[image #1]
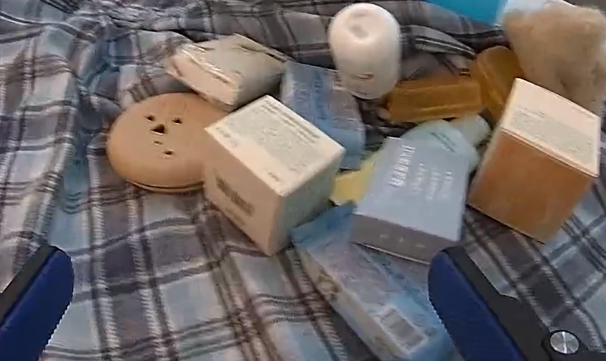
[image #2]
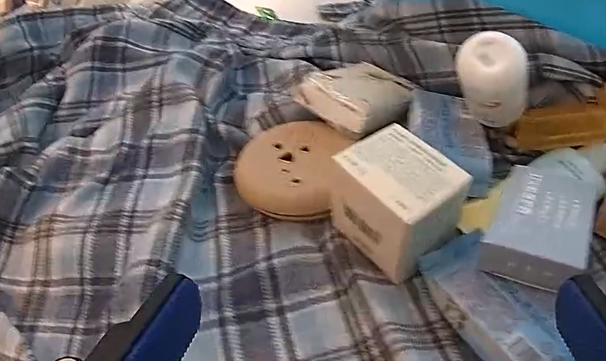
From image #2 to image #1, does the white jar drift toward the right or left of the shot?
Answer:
Left
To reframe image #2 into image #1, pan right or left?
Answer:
Right
